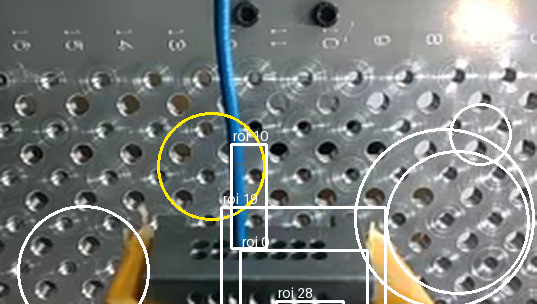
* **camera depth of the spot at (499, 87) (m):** 0.257
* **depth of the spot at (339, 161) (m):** 0.262
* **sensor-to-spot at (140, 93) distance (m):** 0.252
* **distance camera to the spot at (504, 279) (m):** 0.278
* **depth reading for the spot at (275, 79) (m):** 0.253
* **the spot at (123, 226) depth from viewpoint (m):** 0.266
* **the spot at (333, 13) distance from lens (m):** 0.244
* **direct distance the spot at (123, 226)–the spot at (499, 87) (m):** 0.163
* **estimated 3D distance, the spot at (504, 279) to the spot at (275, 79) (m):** 0.132
